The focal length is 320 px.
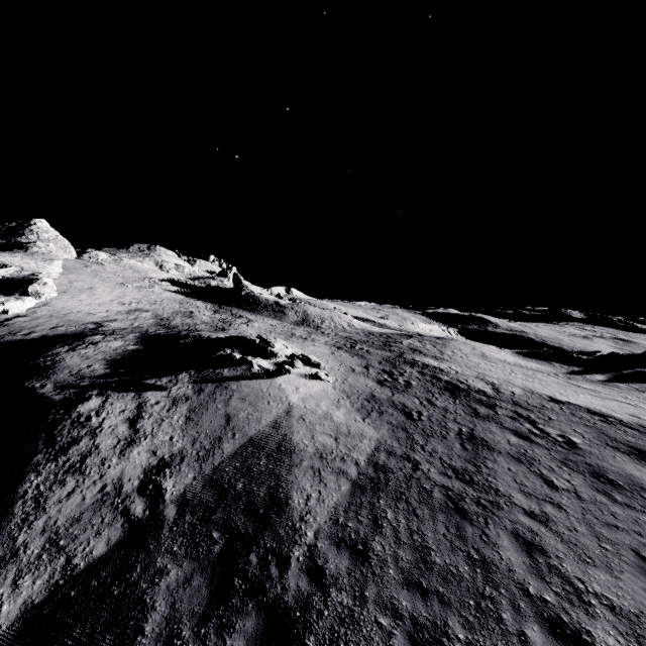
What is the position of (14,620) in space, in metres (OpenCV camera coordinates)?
(-5.63, 5.43, 5.90)

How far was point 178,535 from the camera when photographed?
25.1 feet

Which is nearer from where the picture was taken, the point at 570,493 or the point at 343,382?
the point at 570,493

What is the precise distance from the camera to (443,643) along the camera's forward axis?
5500mm

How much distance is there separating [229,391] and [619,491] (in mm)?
14033

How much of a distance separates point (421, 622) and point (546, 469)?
7.48 metres

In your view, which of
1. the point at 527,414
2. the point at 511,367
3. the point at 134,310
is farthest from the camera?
the point at 134,310

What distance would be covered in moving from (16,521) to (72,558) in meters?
1.75

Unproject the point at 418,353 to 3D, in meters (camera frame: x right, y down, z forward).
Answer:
(7.98, 2.58, 27.03)

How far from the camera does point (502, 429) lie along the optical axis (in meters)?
13.5

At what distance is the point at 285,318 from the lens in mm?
43938

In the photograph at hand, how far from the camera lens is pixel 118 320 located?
95.2 ft

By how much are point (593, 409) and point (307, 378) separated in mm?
15632

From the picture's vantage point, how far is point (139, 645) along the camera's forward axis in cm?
539

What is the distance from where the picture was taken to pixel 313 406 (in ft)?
45.7

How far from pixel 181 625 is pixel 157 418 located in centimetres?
723

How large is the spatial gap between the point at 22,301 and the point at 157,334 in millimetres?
14359

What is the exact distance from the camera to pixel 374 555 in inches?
284

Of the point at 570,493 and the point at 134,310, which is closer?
the point at 570,493

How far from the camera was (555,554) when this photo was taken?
730 centimetres

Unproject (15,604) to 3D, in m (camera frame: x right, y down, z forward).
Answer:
(-5.81, 5.32, 6.11)

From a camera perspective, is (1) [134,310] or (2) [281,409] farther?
(1) [134,310]

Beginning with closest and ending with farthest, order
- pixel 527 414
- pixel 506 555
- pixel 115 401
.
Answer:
pixel 506 555
pixel 115 401
pixel 527 414
